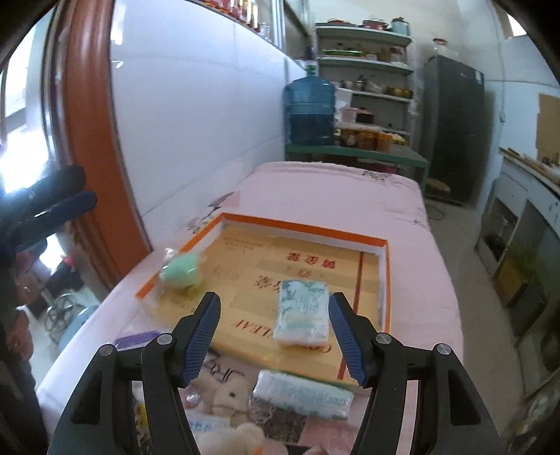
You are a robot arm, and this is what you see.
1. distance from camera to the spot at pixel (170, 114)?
348 mm or so.
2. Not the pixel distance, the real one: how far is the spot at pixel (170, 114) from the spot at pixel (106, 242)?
roughly 275 mm
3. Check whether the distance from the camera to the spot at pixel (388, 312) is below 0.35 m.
yes
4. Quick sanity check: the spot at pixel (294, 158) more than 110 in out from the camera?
no
